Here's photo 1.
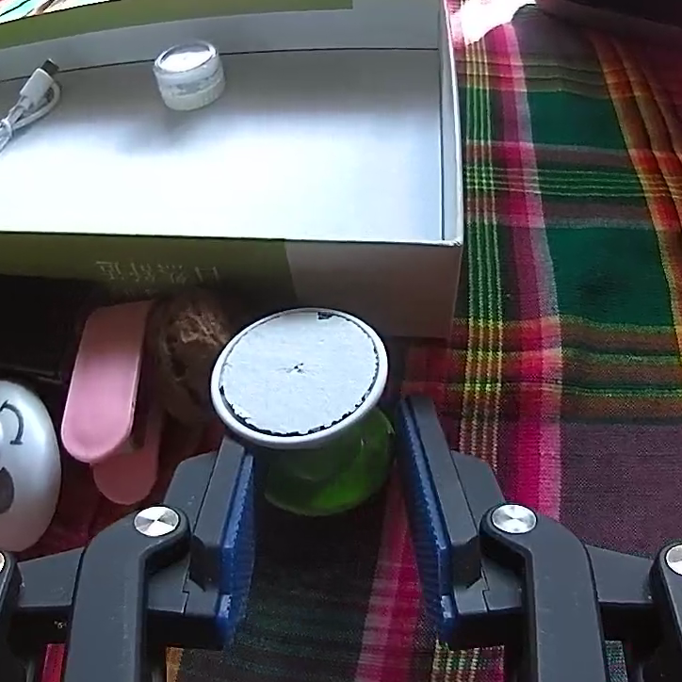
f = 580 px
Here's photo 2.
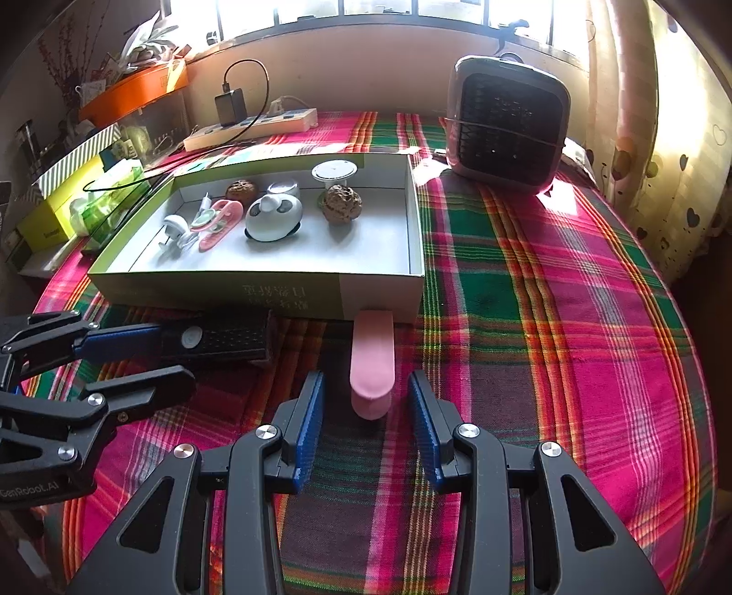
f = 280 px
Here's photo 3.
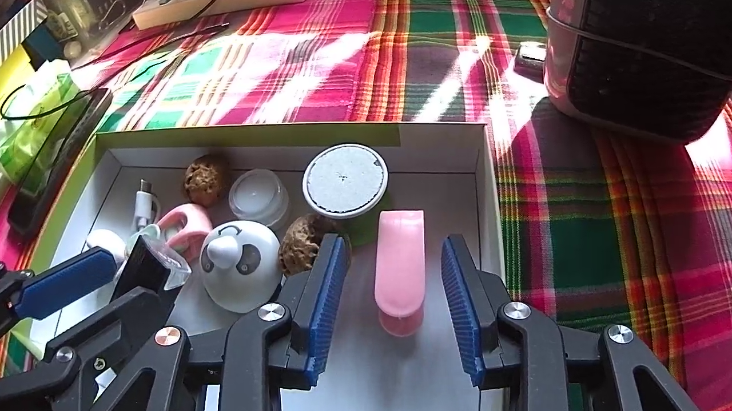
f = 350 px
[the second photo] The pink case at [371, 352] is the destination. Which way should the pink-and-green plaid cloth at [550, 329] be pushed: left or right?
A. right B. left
B.
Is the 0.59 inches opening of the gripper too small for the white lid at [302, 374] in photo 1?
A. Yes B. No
A.
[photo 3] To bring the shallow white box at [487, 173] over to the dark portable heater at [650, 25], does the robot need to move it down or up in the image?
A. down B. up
B.
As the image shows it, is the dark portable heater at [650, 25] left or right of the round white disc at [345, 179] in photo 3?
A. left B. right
B.
